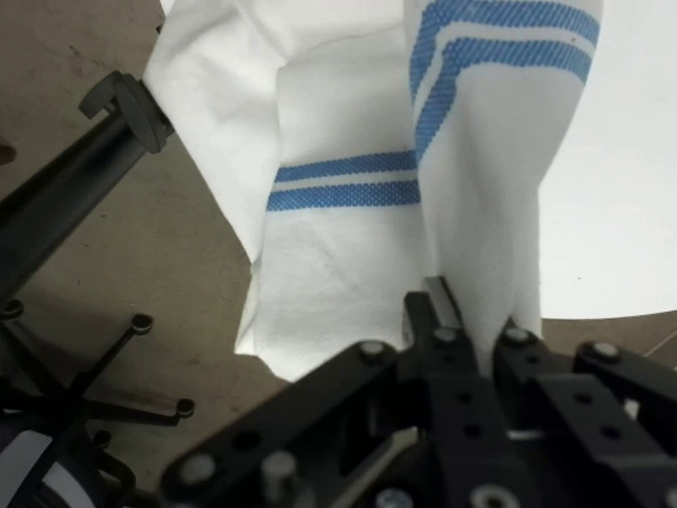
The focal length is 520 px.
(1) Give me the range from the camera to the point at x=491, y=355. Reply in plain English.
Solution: The camera is separated from the point at x=491, y=355 by 0.12 meters.
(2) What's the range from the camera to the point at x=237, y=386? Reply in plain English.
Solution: The point at x=237, y=386 lies at roughly 1.88 meters from the camera.
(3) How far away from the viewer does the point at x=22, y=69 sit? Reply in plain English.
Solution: Relative to the camera, the point at x=22, y=69 sits at a depth of 1.27 meters.
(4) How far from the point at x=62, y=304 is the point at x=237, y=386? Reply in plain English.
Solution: Going straight from the point at x=237, y=386 to the point at x=62, y=304 covers 0.64 meters.
